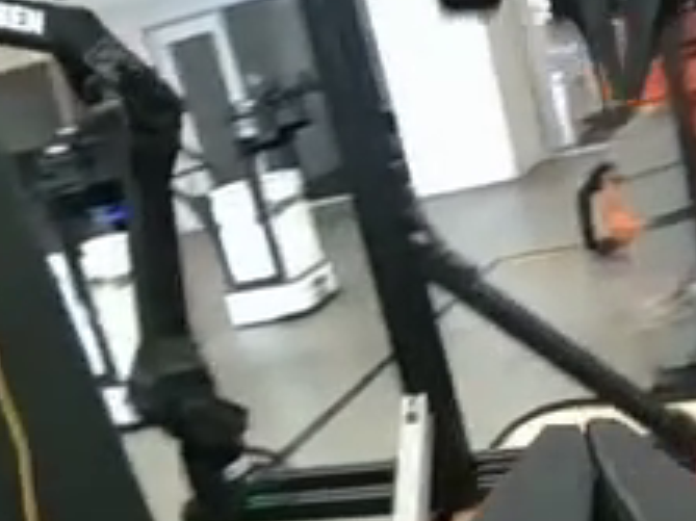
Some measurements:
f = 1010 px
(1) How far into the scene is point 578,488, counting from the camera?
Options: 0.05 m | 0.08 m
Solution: 0.08 m
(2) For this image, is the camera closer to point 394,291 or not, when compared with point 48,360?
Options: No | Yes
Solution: Yes
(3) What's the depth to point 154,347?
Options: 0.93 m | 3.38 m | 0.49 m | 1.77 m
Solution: 0.93 m
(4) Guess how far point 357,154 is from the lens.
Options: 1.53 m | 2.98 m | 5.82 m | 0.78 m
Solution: 0.78 m
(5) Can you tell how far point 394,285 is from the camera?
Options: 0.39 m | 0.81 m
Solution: 0.81 m
